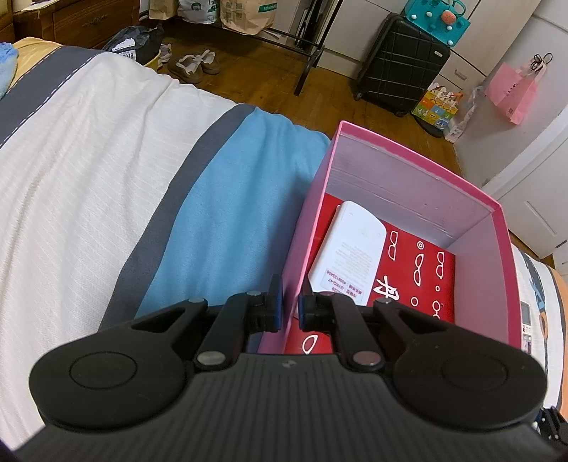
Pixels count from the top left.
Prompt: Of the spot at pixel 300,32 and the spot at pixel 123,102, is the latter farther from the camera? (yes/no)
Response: no

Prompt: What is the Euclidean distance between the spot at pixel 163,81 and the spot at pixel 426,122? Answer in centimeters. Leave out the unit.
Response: 156.6

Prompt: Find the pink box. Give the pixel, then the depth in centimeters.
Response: 419,167, 22.3 cm

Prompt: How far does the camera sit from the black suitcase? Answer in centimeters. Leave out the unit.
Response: 109.2

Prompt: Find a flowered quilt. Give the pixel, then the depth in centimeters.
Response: not in the image

